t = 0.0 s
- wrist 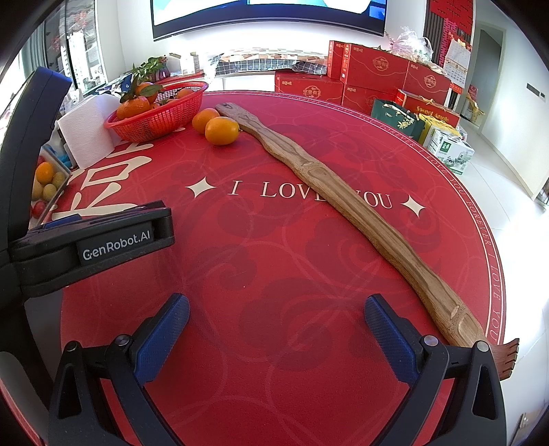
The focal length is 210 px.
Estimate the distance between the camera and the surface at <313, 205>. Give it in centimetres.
approximately 16.0 cm
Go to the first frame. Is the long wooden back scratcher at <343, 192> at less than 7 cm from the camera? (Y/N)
N
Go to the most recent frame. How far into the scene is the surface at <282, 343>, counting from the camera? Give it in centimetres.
approximately 10.1 cm
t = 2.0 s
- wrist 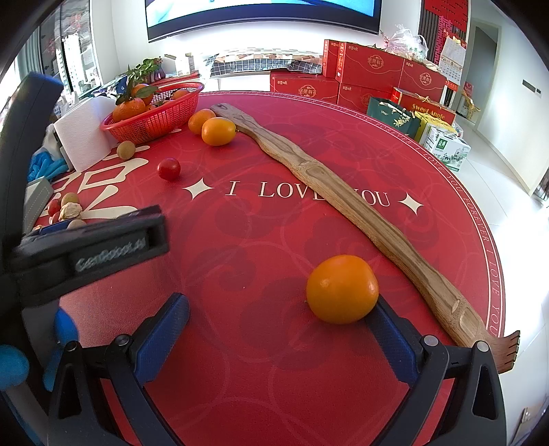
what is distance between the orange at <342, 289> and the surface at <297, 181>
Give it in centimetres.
approximately 11.3 cm
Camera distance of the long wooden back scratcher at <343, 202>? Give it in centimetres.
approximately 15.0 cm
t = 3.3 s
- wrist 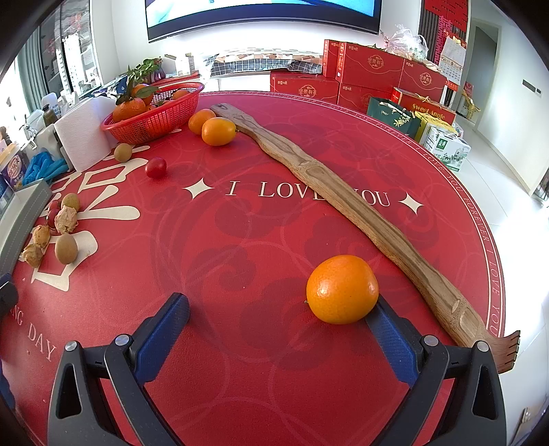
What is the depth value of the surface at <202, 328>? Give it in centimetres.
approximately 10.4 cm
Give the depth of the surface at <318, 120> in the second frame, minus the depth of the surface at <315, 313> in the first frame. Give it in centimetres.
15.1 cm
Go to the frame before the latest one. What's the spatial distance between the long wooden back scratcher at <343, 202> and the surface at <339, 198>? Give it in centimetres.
approximately 0.5 cm
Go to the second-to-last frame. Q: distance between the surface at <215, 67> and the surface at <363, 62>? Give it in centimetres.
approximately 96.2 cm
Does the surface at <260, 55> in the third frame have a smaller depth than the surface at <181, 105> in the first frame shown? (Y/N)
N
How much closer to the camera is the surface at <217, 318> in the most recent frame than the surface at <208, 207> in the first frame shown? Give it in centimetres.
5.1 cm
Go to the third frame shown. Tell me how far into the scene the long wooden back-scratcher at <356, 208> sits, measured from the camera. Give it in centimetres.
approximately 14.7 cm
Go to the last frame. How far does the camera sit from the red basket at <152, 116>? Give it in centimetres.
approximately 19.6 cm
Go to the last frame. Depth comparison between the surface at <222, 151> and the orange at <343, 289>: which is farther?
the surface at <222, 151>
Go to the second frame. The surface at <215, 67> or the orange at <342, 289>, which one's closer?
the orange at <342, 289>
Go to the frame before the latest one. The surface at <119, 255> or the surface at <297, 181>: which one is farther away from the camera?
the surface at <297, 181>
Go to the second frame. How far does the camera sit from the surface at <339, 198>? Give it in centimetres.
approximately 15.3 cm
